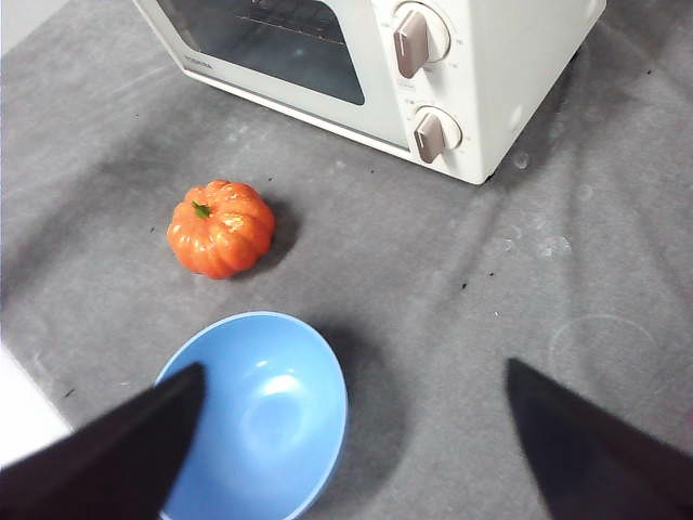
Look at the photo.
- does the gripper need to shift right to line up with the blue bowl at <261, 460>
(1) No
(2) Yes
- 1
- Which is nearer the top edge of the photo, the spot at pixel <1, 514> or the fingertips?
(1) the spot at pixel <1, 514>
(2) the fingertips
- 2
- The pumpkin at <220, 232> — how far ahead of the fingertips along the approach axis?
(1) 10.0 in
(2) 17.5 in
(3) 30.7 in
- 1
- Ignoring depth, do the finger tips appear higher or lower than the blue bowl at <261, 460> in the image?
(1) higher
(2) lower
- 1
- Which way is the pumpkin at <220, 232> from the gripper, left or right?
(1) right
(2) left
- 2
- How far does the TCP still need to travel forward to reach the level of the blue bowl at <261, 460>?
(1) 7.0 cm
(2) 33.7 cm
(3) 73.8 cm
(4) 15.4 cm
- 4
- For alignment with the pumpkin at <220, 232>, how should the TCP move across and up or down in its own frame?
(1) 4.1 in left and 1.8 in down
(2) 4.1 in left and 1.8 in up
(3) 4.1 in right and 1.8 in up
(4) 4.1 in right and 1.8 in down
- 1
